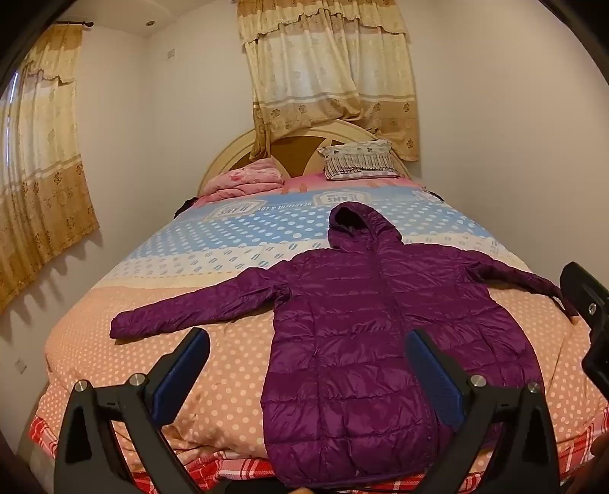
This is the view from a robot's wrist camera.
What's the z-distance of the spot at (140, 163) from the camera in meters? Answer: 1.8 m
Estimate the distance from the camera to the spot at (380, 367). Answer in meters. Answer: 0.3 m
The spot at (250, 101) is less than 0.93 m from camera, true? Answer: no
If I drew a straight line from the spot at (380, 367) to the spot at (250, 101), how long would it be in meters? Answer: 2.2 m
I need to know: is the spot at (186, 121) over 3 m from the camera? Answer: no
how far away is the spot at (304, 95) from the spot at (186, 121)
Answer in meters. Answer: 1.2 m
